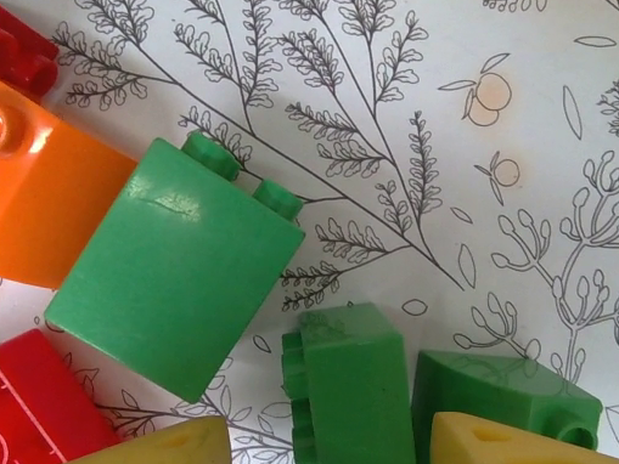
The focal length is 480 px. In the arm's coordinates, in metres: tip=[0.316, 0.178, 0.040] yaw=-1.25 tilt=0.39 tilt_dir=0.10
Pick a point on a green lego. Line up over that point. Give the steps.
Green lego: at (344, 362)
Where the gripper would land: (331, 436)
Gap right in the picture ≈ 0.002 m
Gap up in the picture ≈ 0.016 m
Picture right, in the arm's axes = (cos(yaw), sin(yaw)) = (cos(-1.25), sin(-1.25)) = (0.315, -0.949)
Picture up, in the arm's axes = (-sin(yaw), cos(yaw)) = (0.949, 0.315)
Move = gap right · picture right + gap up · picture up = 0.002 · (0.315, -0.949) + 0.016 · (0.949, 0.315) = (0.016, 0.003) m
Goal = tip + move = (0.316, 0.178) + (0.016, 0.003) = (0.332, 0.181) m
Length of the move = √(0.016² + 0.003²) = 0.016 m
Already lined up (within 0.02 m)? 0.016 < 0.02, so yes
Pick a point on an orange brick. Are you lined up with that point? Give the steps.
Orange brick: at (26, 186)
Where the gripper would land: (331, 436)
Gap right in the picture ≈ -0.054 m
Gap up in the picture ≈ 0.050 m
Picture right, in the arm's axes = (cos(yaw), sin(yaw)) = (cos(-1.25), sin(-1.25)) = (0.315, -0.949)
Picture up, in the arm's axes = (-sin(yaw), cos(yaw)) = (0.949, 0.315)
Move = gap right · picture right + gap up · picture up = -0.054 · (0.315, -0.949) + 0.050 · (0.949, 0.315) = (0.030, 0.067) m
Goal = tip + move = (0.316, 0.178) + (0.030, 0.067) = (0.346, 0.245) m
Length of the move = √(0.030² + 0.067²) = 0.073 m
Lined up (within 0.02 m)? 0.073 ≥ 0.02, so no
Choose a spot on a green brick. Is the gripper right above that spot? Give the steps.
Green brick: at (515, 392)
Where the gripper would land: (331, 436)
Gap right in the picture ≈ 0.039 m
Gap up in the picture ≈ 0.006 m
Picture right, in the arm's axes = (cos(yaw), sin(yaw)) = (cos(-1.25), sin(-1.25)) = (0.315, -0.949)
Picture up, in the arm's axes = (-sin(yaw), cos(yaw)) = (0.949, 0.315)
Move = gap right · picture right + gap up · picture up = 0.039 · (0.315, -0.949) + 0.006 · (0.949, 0.315) = (0.018, -0.035) m
Goal = tip + move = (0.316, 0.178) + (0.018, -0.035) = (0.334, 0.143) m
Length of the move = √(0.018² + (-0.035)²) = 0.039 m
Lined up (within 0.02 m)? 0.039 ≥ 0.02, so no
